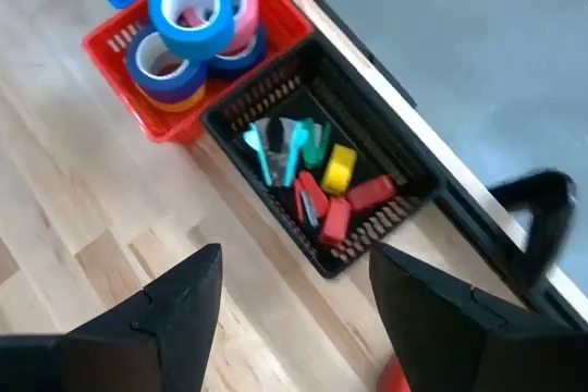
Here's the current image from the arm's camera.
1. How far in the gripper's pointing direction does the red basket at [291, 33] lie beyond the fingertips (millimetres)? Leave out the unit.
226
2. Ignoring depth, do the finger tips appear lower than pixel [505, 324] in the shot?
no
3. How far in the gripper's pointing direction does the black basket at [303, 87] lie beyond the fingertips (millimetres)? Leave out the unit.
233
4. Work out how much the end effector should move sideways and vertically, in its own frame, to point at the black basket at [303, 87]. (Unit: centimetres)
right 2.0, then up 3.6
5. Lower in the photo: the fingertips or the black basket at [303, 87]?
the fingertips
